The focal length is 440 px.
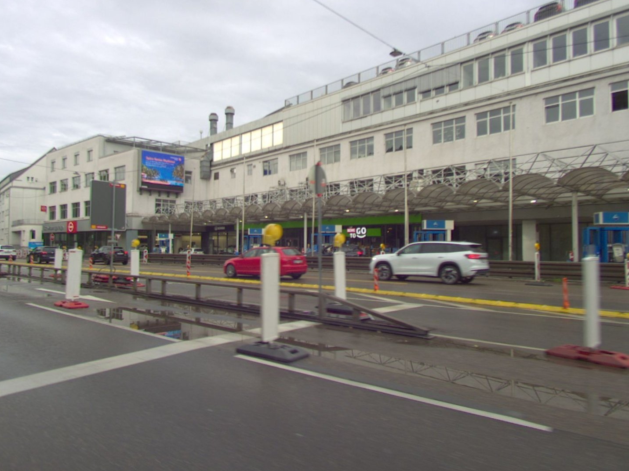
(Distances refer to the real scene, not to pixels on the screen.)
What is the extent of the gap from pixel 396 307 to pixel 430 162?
28.0 meters

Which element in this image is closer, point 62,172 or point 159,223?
point 159,223

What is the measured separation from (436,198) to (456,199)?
3778 millimetres

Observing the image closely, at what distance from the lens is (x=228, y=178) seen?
57.1m

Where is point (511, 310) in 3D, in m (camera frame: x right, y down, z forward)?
(4.65, 1.72, 10.88)

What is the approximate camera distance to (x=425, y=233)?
98.4ft

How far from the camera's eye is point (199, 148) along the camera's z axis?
62.3m

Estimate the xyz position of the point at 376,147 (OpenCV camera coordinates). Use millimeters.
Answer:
(5599, -7853, 40528)

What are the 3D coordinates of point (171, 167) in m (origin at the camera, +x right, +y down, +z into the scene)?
(-18.60, -8.65, 55.40)

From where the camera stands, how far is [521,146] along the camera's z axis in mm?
32004

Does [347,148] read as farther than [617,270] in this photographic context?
Yes

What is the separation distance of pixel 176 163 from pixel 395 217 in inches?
1236

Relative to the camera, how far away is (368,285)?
16.6m

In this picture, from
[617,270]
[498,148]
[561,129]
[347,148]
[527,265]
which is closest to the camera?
[617,270]

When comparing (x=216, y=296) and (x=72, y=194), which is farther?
(x=72, y=194)

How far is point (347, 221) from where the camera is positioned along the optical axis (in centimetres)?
4226

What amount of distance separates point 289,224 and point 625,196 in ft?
97.4

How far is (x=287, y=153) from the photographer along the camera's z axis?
48.8 meters

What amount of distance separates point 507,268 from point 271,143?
38540mm

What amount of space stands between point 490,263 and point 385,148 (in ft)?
84.3

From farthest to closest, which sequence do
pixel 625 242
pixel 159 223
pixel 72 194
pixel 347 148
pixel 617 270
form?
pixel 72 194
pixel 159 223
pixel 347 148
pixel 625 242
pixel 617 270

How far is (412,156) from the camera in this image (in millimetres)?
37954

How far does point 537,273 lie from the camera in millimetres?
20593
